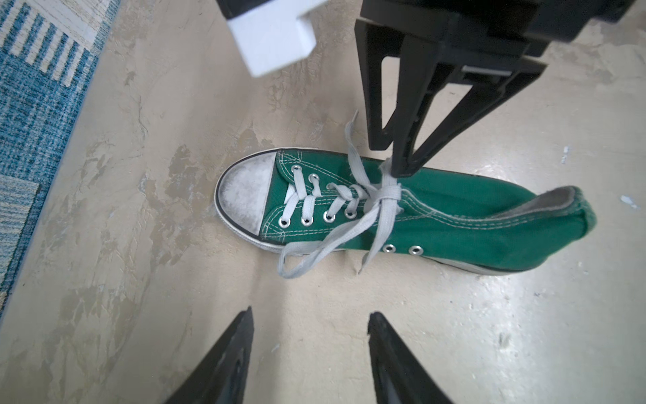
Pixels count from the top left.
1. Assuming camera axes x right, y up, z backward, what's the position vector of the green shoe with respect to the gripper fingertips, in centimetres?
(0.2, 4.5, -8.1)
